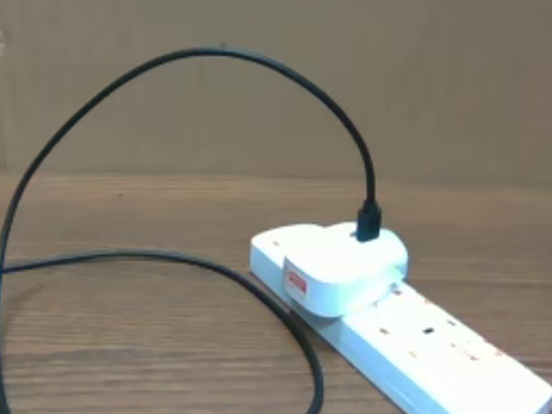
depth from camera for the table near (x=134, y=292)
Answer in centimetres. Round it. about 45 centimetres
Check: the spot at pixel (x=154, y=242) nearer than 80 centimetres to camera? yep
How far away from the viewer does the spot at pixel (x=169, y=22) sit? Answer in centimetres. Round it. about 57 centimetres
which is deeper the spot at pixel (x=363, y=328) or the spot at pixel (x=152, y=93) the spot at pixel (x=152, y=93)
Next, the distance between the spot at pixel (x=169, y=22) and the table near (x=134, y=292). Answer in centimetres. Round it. about 24 centimetres
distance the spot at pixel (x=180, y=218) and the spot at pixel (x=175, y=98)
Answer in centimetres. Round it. about 12 centimetres
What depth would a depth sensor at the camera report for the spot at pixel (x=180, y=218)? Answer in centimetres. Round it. about 55 centimetres
